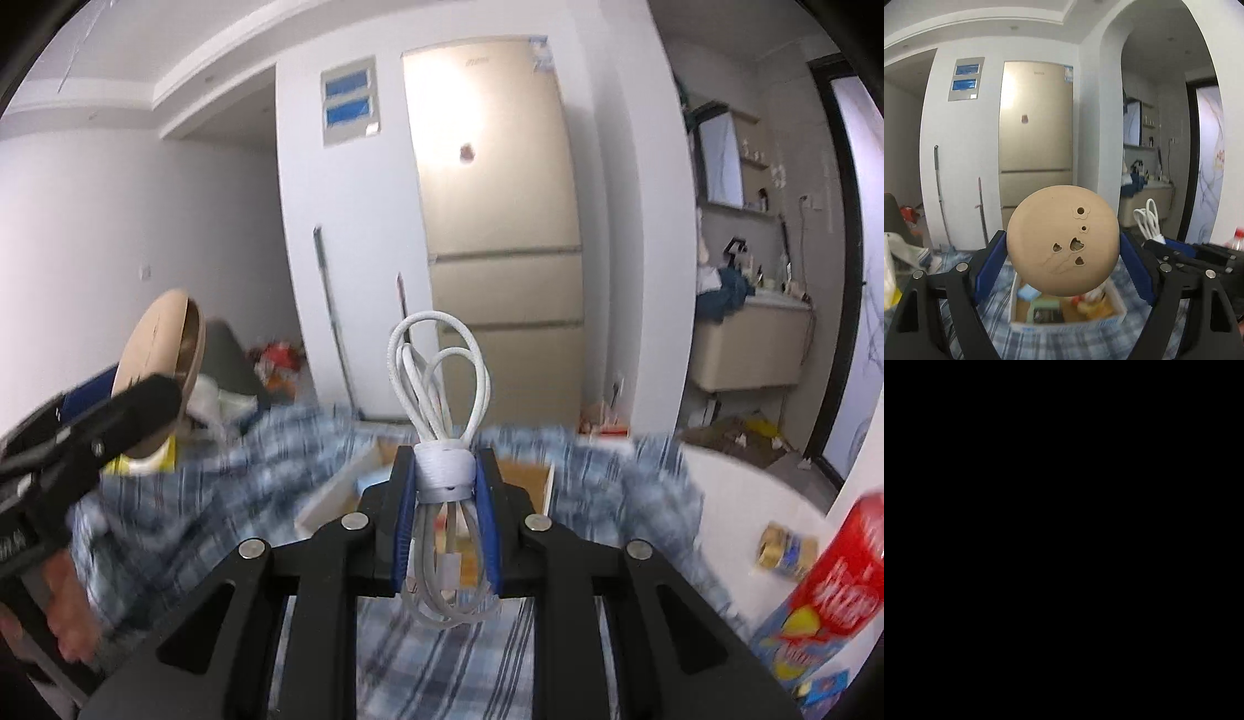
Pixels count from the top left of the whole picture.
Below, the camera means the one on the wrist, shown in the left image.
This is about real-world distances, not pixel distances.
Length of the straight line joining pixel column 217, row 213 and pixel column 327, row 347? 2.0 m
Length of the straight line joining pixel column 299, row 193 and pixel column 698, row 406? 2.5 m
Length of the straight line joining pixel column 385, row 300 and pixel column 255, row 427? 1.2 m
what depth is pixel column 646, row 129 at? 0.8 m
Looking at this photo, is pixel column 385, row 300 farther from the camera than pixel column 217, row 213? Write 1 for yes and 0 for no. 0
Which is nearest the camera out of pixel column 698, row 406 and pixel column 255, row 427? Pixel column 255, row 427
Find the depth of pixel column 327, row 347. 1.9 m
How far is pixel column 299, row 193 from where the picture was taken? 1.6 m
